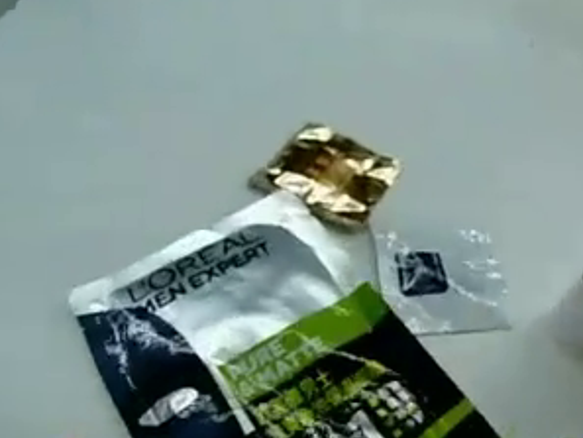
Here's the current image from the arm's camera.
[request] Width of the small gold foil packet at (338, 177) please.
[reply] 6.1 centimeters.
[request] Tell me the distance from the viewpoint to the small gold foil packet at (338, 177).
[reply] 21.7 centimeters.
